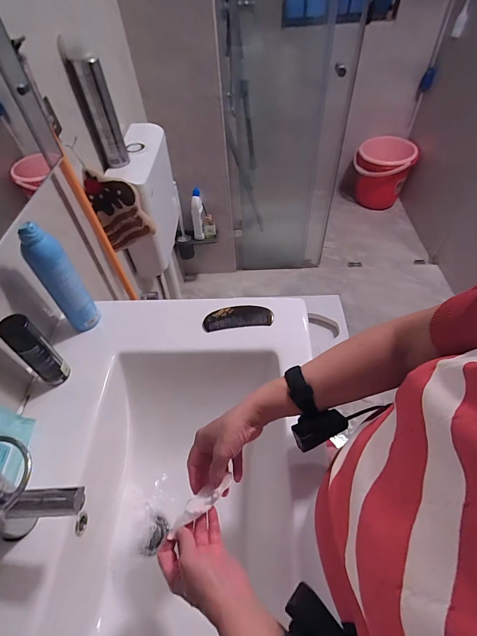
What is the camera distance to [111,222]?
0.850m

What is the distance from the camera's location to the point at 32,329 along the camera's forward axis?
509mm

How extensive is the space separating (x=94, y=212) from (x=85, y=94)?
11.17 inches

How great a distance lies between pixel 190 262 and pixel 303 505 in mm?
1467

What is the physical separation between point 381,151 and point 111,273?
1512 mm

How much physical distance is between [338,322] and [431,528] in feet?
5.000

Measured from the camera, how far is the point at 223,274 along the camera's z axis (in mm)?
1897

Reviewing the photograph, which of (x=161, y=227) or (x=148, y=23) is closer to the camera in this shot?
(x=148, y=23)

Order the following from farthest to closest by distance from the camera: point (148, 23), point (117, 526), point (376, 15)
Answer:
point (376, 15), point (148, 23), point (117, 526)

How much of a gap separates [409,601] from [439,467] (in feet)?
0.254

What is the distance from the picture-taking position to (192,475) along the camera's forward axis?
45.4 centimetres

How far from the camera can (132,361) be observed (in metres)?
0.650

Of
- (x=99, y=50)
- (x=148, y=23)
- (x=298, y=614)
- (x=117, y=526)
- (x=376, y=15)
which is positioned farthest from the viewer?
(x=376, y=15)

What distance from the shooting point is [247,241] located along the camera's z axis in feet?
6.027

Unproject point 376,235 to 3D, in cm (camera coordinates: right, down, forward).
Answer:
(81.7, -48.9, 194.0)

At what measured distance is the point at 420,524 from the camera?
206 mm

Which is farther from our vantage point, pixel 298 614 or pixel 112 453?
pixel 112 453

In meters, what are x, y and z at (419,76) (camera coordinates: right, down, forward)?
(1.118, -1.494, 2.026)

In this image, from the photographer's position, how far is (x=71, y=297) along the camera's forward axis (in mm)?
608

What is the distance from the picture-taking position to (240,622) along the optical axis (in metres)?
0.329

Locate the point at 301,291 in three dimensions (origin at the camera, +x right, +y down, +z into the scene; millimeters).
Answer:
(348, -147, 1814)

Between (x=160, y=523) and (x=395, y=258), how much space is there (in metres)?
1.746

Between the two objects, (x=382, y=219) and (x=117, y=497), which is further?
(x=382, y=219)
